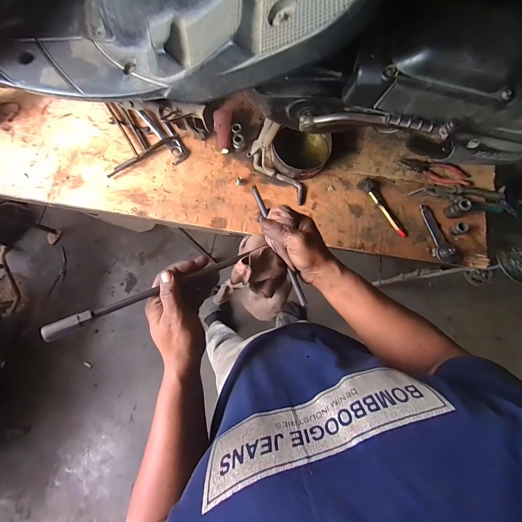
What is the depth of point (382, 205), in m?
0.631
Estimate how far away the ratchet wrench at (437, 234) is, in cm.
61.5
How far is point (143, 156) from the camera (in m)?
0.686
